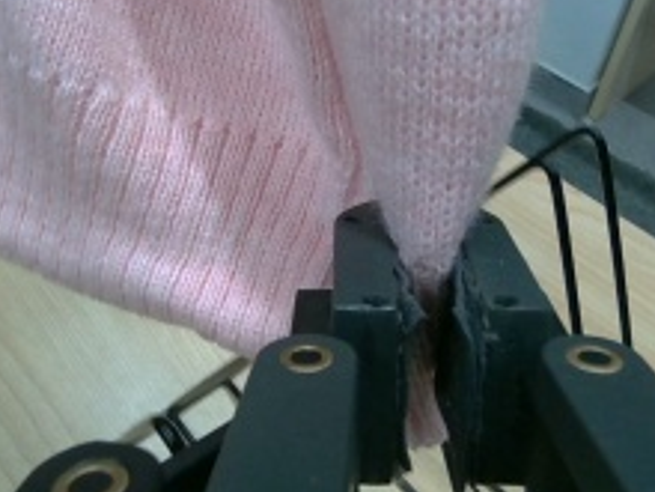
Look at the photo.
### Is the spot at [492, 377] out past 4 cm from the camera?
Yep.

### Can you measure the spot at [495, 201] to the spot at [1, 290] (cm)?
30.5 cm.

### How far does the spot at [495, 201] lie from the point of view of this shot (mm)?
430 mm.

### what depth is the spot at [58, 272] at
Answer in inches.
6.2 in.

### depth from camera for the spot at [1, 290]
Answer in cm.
36.8 cm.

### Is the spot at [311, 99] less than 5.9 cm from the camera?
Nope.

